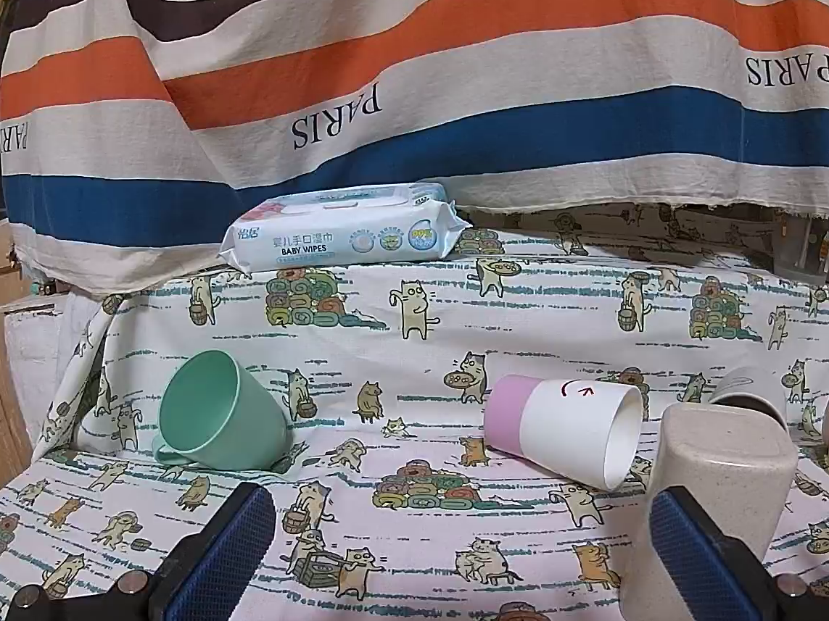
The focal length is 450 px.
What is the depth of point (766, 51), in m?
0.325
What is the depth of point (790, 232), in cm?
39.6
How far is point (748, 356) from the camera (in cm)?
41.6
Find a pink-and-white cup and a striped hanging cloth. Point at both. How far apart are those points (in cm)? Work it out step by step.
Pink-and-white cup: pixel (567, 428), depth ≈ 29.8 cm
Striped hanging cloth: pixel (447, 40), depth ≈ 35.8 cm
Gap in the image plane ≈ 37.0 cm
Depth gap = 35.8 − 29.8 = 6.0 cm
Straight-line distance = √(gap in the image plane² + depth gap²) = √(37.0² + 6.0²) = 37.5 cm
